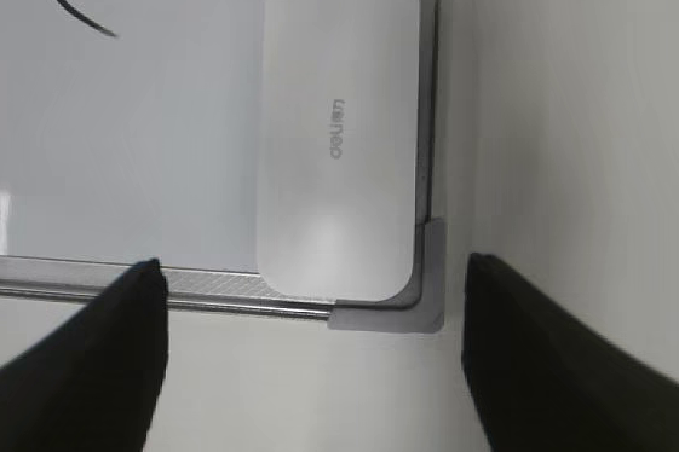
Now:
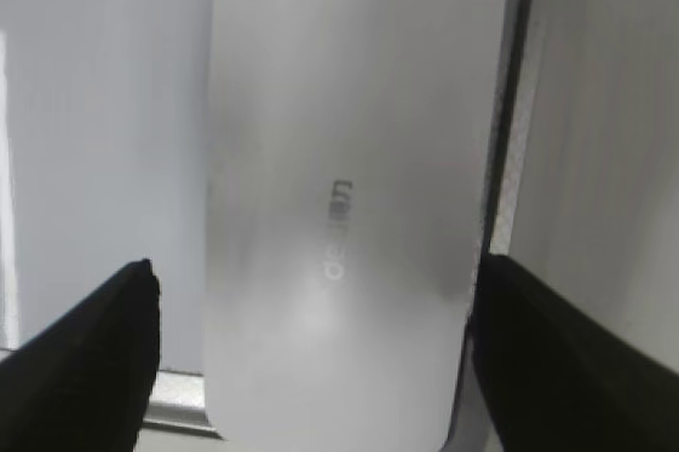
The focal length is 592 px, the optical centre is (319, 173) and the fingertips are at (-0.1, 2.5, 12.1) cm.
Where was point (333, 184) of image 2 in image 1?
[333, 101]
